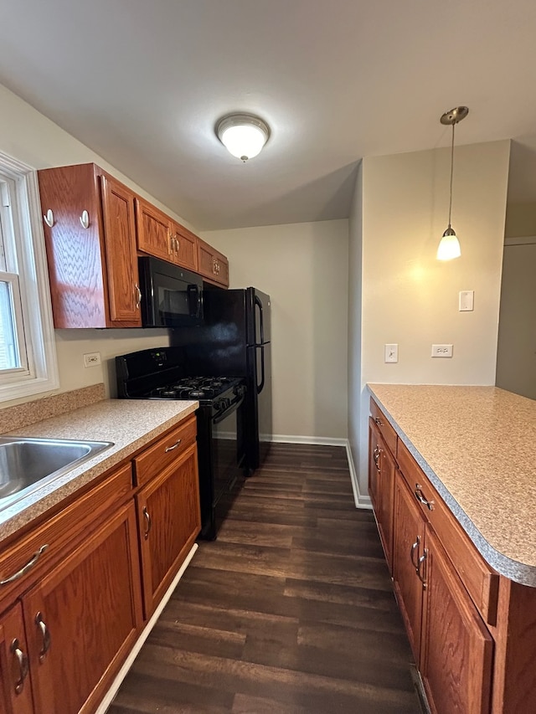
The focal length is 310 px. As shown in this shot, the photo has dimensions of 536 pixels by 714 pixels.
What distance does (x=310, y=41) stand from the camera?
1182 mm

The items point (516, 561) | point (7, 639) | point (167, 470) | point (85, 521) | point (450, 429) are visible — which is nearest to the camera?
point (516, 561)

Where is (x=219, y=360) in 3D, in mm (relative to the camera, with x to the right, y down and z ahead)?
(-430, 29, 2680)

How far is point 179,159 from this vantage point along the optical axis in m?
1.97

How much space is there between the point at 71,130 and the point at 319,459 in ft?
10.1

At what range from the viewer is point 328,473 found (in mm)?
2738

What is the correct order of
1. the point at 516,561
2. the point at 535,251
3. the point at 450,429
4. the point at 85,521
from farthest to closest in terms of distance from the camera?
1. the point at 535,251
2. the point at 450,429
3. the point at 85,521
4. the point at 516,561

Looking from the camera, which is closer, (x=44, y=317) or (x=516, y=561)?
(x=516, y=561)

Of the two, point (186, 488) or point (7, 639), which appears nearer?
point (7, 639)

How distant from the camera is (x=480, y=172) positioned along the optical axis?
1882 millimetres

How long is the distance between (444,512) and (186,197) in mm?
2722

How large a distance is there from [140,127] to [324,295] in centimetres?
214

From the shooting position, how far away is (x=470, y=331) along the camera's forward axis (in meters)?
1.99

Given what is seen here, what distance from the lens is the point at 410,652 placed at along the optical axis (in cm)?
126

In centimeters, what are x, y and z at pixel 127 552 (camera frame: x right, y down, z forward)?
(-55, 77, 120)

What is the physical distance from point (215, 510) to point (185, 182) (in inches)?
91.6

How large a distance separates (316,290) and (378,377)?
144 cm

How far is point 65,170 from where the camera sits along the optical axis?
1.50m

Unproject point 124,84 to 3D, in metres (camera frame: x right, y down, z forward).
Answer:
(-0.64, -1.22, 1.37)

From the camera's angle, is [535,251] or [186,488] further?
[535,251]

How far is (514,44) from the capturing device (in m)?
1.20

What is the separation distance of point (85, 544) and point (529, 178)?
348 cm

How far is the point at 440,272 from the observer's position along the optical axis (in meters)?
1.98
